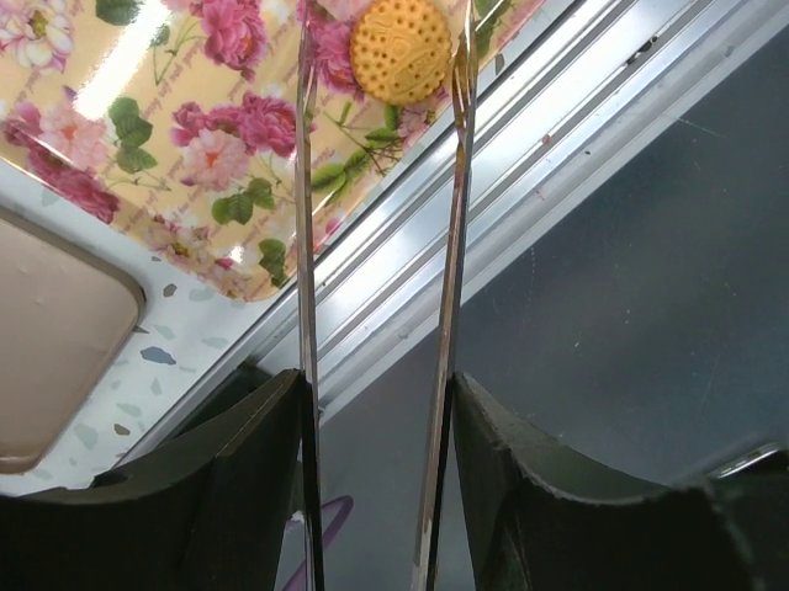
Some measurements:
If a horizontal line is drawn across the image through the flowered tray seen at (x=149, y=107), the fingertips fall below it.
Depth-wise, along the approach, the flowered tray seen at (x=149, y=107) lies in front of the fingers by 142 mm.
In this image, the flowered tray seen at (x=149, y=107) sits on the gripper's left.
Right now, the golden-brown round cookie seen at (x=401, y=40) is 162 mm from the gripper tips.
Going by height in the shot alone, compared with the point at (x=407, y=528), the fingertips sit higher.
